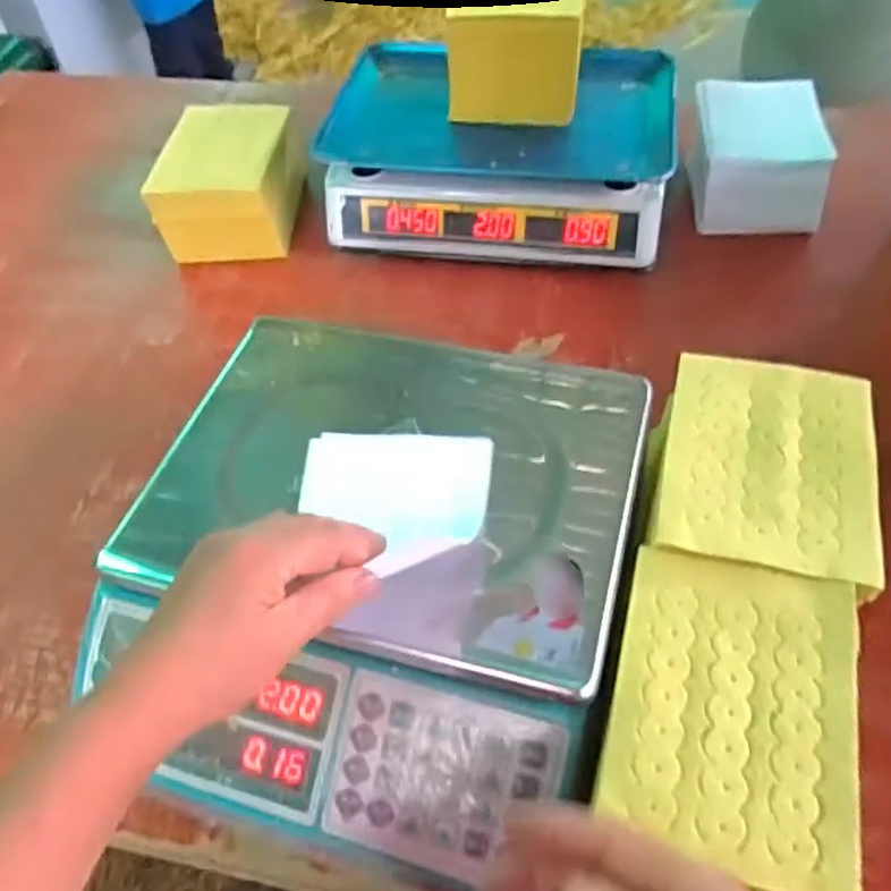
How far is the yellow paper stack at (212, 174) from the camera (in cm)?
80.0
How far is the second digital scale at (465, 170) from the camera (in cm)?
78.5
